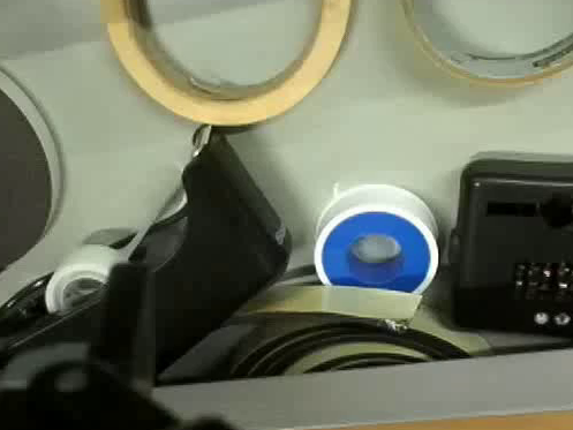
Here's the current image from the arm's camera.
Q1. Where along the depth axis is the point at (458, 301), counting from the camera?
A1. Approx. 15.0 inches

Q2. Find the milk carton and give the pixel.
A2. Milk carton not visible

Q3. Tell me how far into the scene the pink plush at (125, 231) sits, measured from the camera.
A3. Not found

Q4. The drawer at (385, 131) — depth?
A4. Approx. 14.6 inches

